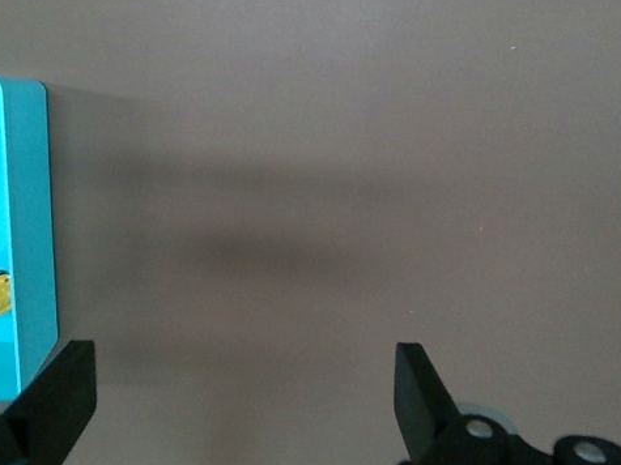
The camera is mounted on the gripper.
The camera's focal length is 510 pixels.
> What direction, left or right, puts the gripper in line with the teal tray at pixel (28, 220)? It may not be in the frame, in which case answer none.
left
